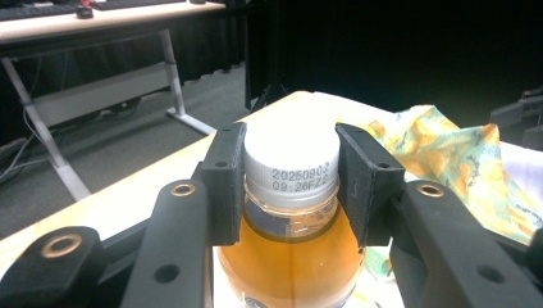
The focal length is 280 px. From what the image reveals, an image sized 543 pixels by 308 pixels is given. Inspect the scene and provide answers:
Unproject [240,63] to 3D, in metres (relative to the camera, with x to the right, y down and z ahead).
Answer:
(-0.315, -0.906, 2.778)

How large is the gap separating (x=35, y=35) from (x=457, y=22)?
4.466 ft

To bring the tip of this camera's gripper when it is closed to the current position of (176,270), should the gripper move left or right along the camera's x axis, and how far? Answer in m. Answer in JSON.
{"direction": "left", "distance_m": 0.022}

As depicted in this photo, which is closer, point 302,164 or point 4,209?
point 302,164

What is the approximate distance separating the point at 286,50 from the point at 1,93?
141.8 centimetres

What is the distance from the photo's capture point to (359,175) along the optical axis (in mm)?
82

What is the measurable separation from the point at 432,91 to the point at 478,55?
18.9cm

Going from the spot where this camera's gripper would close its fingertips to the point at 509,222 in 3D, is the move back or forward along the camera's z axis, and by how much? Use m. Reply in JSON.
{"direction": "forward", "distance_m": 0.183}

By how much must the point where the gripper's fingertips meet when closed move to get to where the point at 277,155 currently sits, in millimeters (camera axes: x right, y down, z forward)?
(-3, 5, -25)

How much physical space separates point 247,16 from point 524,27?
42.55 inches

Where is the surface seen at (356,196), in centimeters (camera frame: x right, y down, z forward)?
(2.5, 1.3, 8.3)

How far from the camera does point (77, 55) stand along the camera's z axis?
5.415 ft

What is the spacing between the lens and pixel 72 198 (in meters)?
1.328

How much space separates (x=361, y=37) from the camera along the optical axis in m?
1.231

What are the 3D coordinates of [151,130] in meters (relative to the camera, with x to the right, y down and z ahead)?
(-0.789, -0.158, 1.827)

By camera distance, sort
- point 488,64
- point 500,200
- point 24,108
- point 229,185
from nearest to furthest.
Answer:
1. point 229,185
2. point 500,200
3. point 488,64
4. point 24,108

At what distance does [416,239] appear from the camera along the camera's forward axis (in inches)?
2.48

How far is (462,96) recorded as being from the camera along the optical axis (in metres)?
1.018

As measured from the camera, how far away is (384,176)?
0.074 m

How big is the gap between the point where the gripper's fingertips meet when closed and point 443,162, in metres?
0.341

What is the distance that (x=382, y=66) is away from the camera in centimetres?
120.9

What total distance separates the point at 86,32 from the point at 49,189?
2.912 ft

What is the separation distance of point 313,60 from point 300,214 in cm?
150.4

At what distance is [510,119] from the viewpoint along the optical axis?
0.348m

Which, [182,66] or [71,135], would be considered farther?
[182,66]

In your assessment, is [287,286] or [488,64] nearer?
[287,286]

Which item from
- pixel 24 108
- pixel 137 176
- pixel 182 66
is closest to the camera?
pixel 137 176
